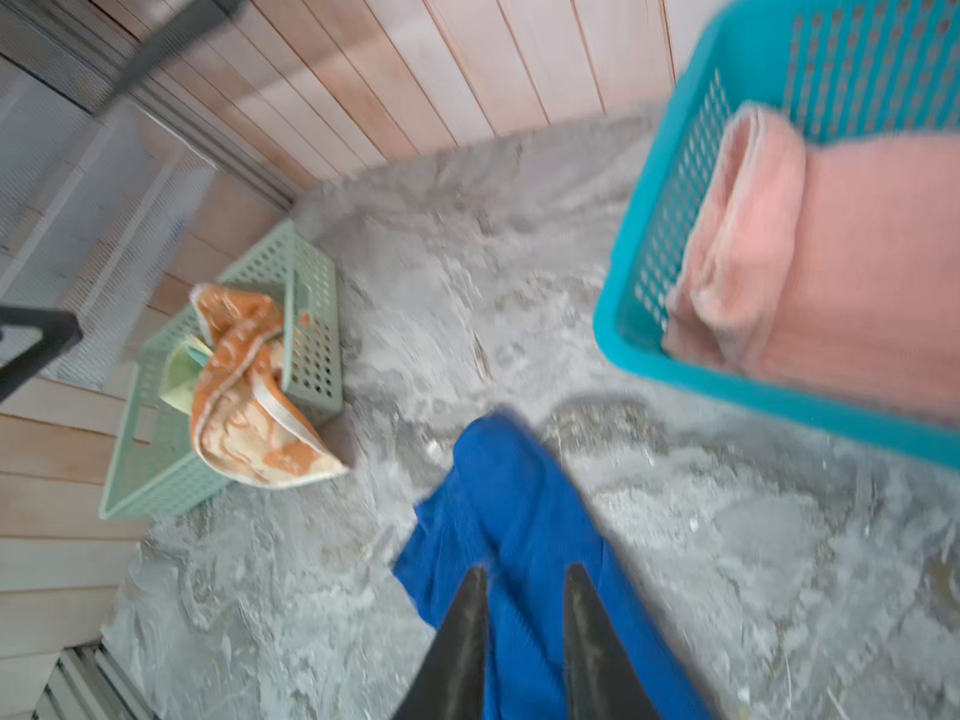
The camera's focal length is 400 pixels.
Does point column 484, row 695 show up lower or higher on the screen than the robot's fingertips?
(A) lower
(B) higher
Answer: A
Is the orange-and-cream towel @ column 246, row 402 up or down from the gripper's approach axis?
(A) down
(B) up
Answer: A
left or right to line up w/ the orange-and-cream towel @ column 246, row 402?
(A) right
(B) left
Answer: B
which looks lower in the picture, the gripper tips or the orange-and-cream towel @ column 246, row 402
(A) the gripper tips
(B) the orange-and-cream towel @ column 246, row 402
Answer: A
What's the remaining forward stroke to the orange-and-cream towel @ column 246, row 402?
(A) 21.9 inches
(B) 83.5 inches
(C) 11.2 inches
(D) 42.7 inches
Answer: C
